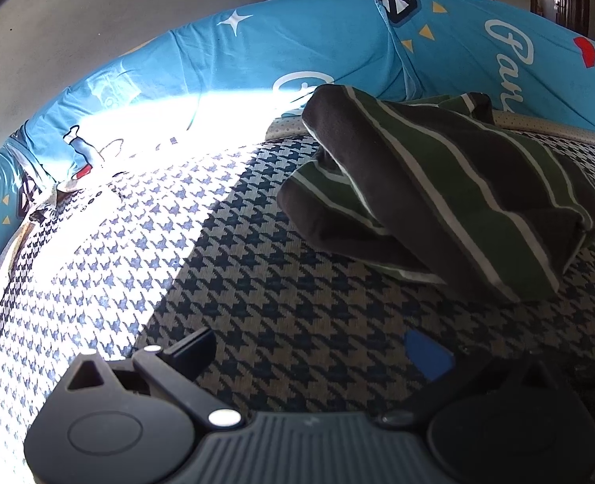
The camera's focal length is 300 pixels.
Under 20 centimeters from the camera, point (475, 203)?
Yes.

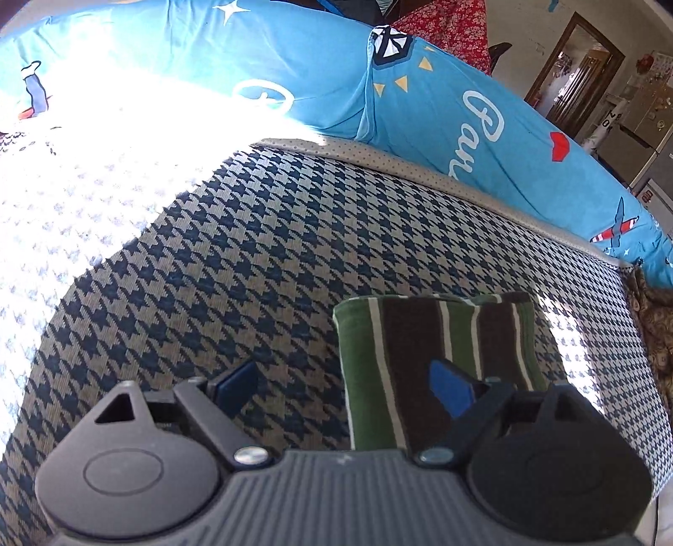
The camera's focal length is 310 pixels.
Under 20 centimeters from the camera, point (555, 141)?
No.

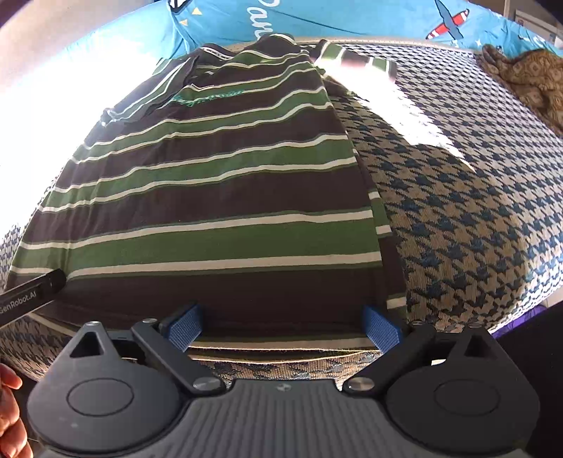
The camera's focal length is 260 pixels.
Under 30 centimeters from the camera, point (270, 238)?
Yes.

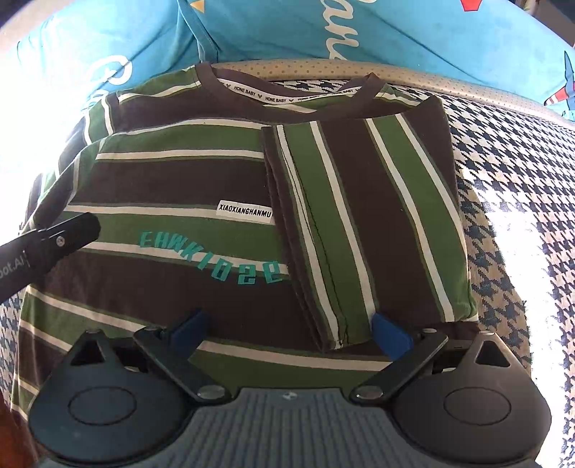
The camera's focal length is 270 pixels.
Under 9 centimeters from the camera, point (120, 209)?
No.

